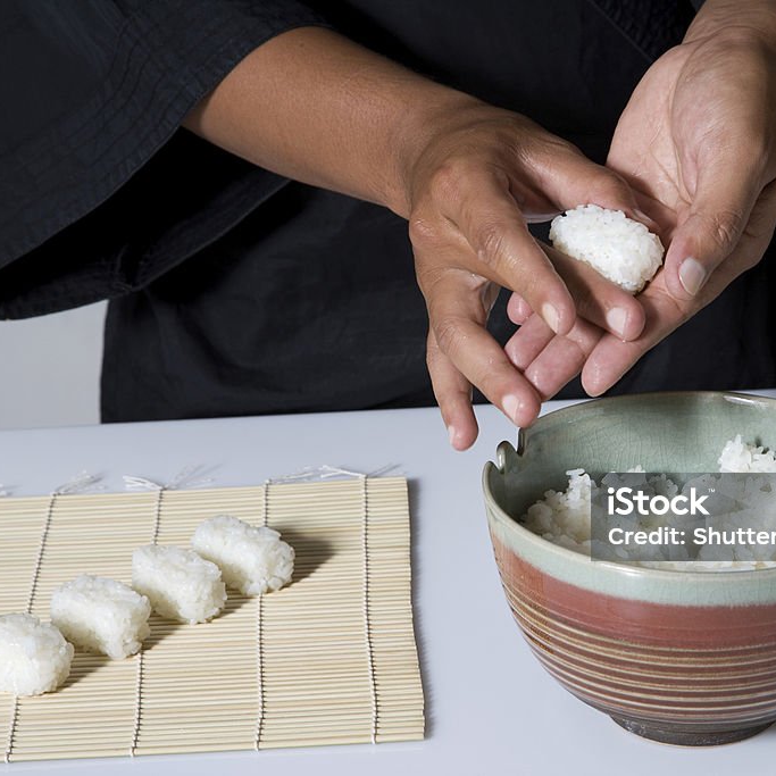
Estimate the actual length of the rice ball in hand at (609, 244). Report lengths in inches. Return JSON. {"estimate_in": 2.1}
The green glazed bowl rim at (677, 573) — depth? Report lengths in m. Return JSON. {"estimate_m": 0.756}
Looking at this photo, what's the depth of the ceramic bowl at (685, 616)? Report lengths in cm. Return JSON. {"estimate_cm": 76.3}
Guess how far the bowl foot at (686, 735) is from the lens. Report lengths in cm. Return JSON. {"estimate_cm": 82.0}
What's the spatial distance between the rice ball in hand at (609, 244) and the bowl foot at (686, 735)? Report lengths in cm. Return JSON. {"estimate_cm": 23.0}
